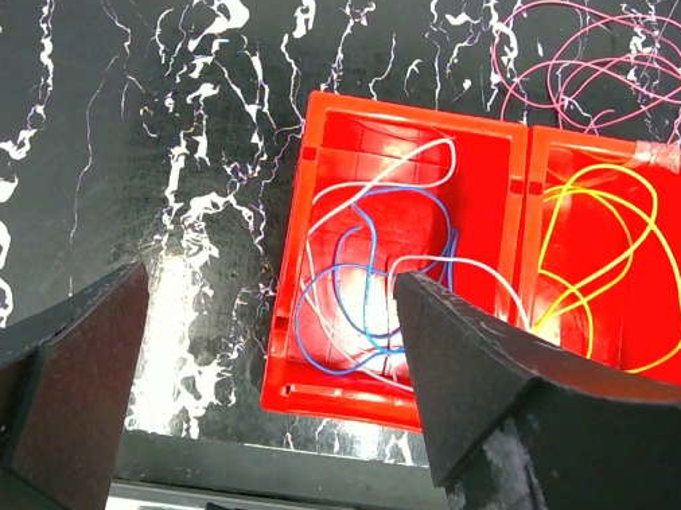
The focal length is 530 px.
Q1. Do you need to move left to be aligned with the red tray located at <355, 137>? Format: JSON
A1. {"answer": false}

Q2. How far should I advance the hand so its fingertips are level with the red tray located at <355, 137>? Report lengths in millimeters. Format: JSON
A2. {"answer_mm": 161}

